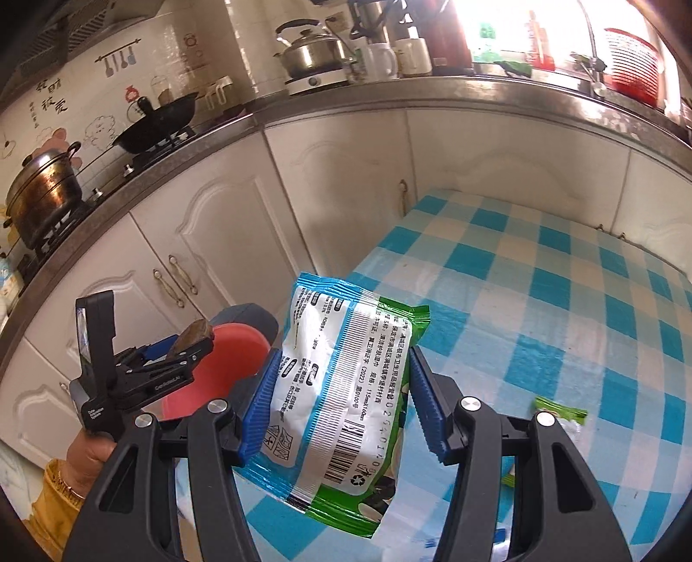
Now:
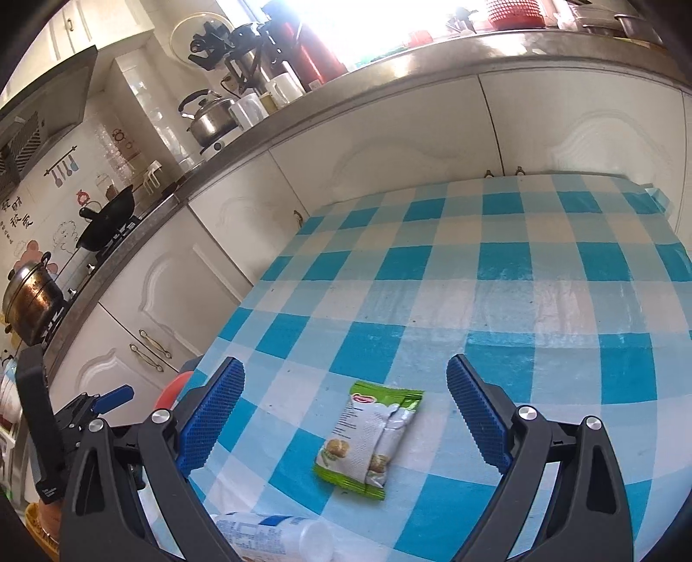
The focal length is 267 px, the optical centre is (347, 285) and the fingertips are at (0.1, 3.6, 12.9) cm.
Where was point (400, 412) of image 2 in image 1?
[577, 427]
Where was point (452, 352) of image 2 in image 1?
[597, 383]
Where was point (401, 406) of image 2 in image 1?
[576, 421]
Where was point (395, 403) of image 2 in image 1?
[573, 419]
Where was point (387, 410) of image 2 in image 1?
[571, 425]
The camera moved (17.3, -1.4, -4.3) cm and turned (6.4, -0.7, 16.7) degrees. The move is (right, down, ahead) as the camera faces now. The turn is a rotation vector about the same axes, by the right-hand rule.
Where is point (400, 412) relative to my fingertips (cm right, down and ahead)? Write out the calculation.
In image 1: (577, 427)
Lens distortion: too large to triangulate
Estimated depth ≈ 15.6 cm
Right of the camera ≈ 3.4 cm
Down from the camera ≈ 8.2 cm
Offset = (right, down, depth) - fingertips = (3.4, 8.2, 15.6) - (0.1, 3.6, 12.9) = (3.3, 4.6, 2.7) cm
Between the fingers? no
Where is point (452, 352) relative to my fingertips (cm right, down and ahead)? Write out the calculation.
In image 1: (597, 383)
Lens distortion: too large to triangulate
Estimated depth ≈ 18.5 cm
Right of the camera ≈ 7.8 cm
Down from the camera ≈ 5.0 cm
Offset = (right, down, depth) - fingertips = (7.8, 5.0, 18.5) - (0.1, 3.6, 12.9) = (7.7, 1.4, 5.6) cm
Between the fingers? no
